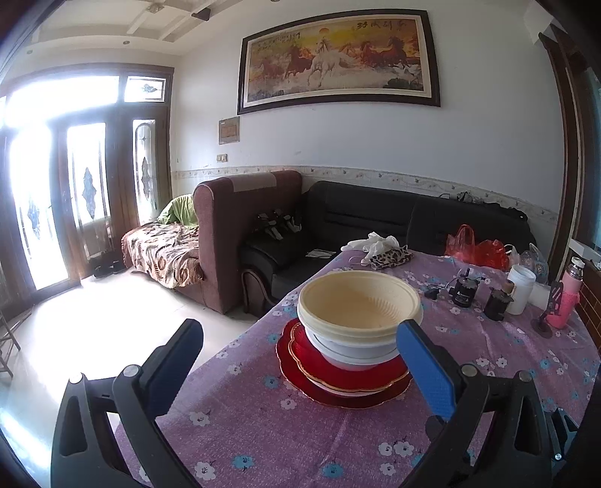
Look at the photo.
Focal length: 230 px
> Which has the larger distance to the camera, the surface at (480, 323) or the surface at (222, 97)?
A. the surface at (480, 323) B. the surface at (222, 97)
B
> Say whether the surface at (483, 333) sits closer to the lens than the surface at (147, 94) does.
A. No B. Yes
B
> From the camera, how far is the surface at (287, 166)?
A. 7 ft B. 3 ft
A
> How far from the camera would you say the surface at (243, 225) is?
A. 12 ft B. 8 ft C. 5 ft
C
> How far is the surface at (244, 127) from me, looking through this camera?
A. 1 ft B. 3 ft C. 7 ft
C
